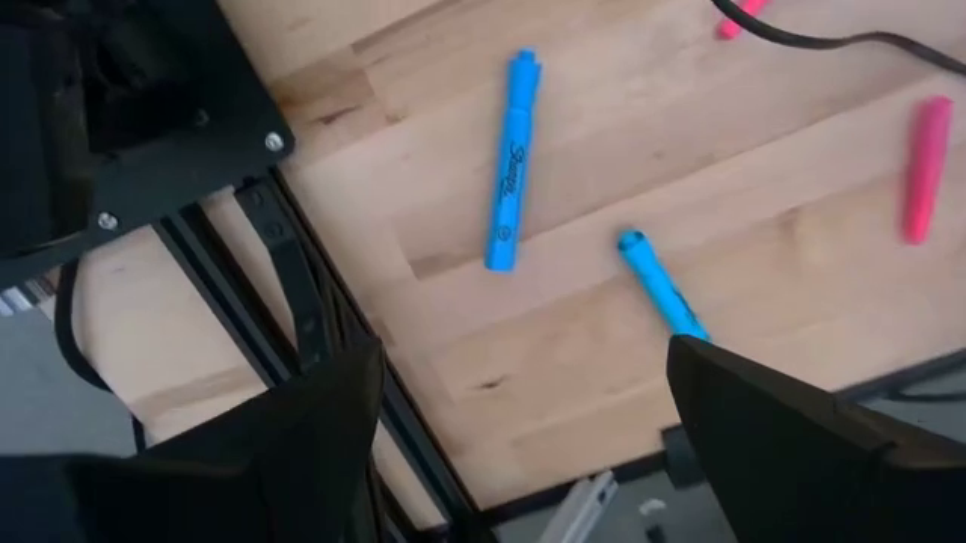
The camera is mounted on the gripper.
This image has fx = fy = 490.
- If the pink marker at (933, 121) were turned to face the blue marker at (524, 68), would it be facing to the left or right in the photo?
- Left.
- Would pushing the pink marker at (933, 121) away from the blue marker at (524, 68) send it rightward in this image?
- Yes.
